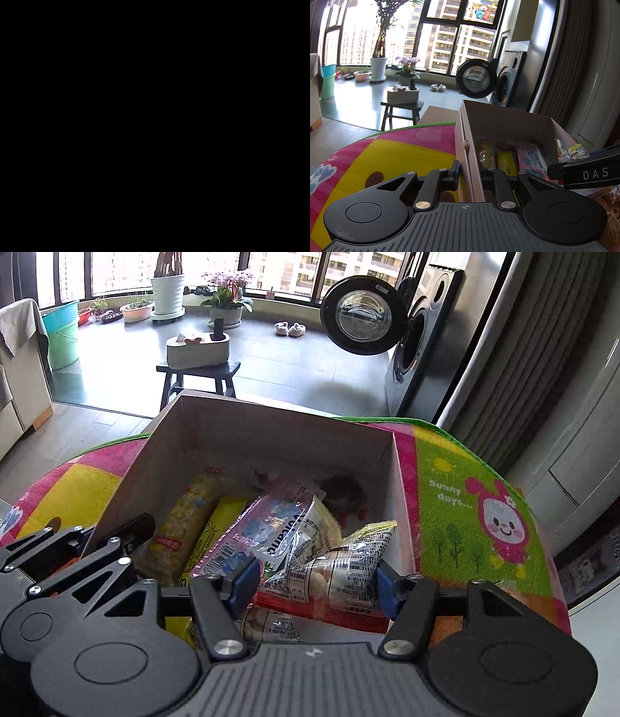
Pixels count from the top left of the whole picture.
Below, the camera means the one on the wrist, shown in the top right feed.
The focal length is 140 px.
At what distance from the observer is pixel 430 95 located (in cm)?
200.3

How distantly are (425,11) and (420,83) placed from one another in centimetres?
136.7

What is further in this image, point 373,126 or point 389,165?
point 373,126

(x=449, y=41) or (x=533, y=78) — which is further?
(x=449, y=41)

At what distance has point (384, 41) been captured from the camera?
183.3 centimetres

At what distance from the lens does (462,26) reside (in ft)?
6.738

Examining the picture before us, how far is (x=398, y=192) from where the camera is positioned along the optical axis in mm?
65

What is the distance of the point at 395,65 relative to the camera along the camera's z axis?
2.228 meters

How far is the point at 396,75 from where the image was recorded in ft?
7.277

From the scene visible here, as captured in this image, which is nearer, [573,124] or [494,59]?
[573,124]

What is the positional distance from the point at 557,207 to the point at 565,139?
8.64 inches

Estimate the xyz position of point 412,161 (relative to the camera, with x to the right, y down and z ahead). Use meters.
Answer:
(-0.072, 0.046, 0.183)

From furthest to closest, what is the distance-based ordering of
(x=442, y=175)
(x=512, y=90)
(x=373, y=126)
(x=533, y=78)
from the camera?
(x=512, y=90) → (x=373, y=126) → (x=533, y=78) → (x=442, y=175)

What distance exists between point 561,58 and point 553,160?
0.763 meters

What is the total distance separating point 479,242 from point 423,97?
1.971 m

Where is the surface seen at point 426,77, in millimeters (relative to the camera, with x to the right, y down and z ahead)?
(-704, -890, 2409)

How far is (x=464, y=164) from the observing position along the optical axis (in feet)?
0.414

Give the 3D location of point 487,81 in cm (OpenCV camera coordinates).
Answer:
(27.5, -56.6, 171.3)

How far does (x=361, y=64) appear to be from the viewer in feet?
7.229

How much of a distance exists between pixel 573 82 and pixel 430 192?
40.48 inches

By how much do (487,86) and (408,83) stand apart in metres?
1.225

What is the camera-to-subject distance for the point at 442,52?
2.314 metres

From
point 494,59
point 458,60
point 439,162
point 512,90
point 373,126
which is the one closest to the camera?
point 439,162
